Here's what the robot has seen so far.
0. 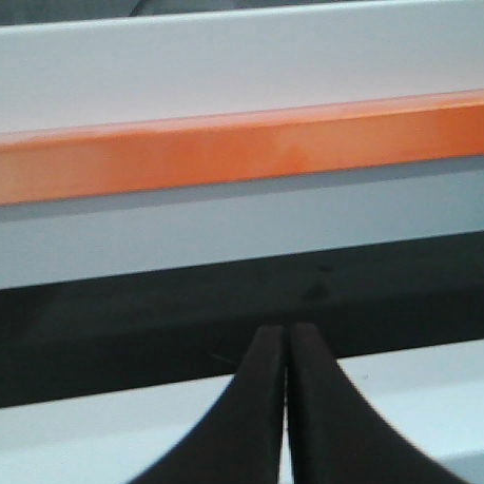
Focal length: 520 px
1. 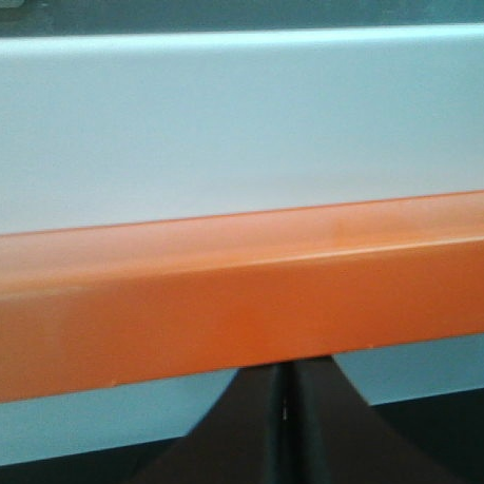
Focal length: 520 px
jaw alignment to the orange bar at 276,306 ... left: 0.1 inches, then up: 1.0 inches
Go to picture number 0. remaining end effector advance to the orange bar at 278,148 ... 3.6 inches
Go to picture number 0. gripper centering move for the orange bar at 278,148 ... left: 0.1 inches, then up: 1.1 inches
